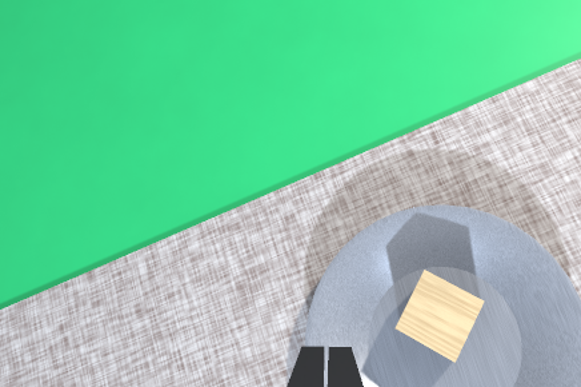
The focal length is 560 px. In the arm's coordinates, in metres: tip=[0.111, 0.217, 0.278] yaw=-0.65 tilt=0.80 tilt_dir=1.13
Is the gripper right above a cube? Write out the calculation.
Cube: pixel (440, 315)
Going straight down, the gripper lands at: (416, 339)
Error right in the image ≈ 0.015 m
Error up in the image ≈ 0.012 m
Image right, in the arm's axes = (cos(yaw), sin(yaw)) = (cos(-0.65), sin(-0.65)) = (0.796, -0.605)
Image up, in the arm's axes = (-sin(yaw), cos(yaw)) = (0.605, 0.796)
Move = error right × image right + error up × image up = 0.015 × (0.796, -0.605) + 0.012 × (0.605, 0.796) = (0.019, 0.000) m
Goal = tip + move = (0.111, 0.217) + (0.019, 0.000) = (0.130, 0.217) m
Length of the move = √(0.019² + 0.000²) = 0.019 m
Lined up (within 0.02 m)? 0.019 < 0.02, so yes
